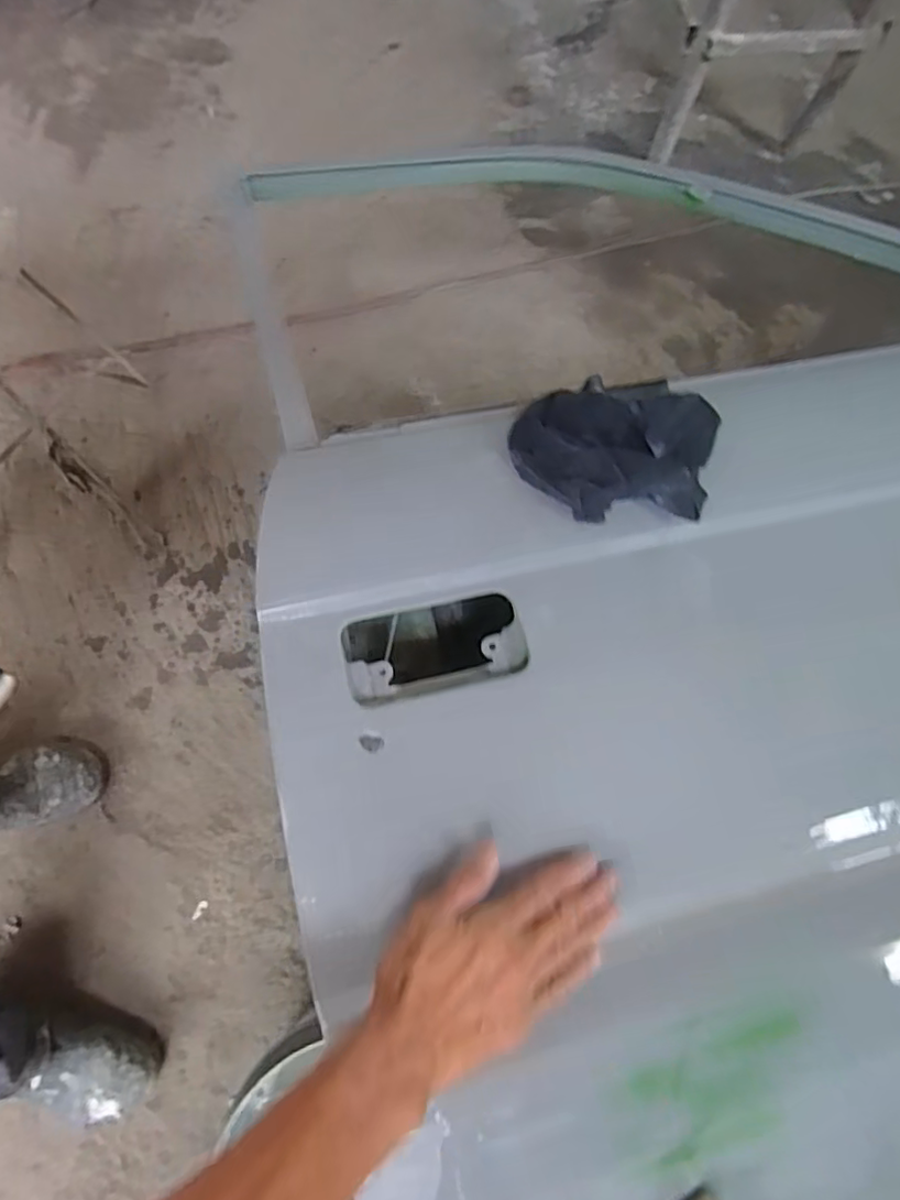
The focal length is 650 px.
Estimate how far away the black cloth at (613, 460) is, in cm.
54.7
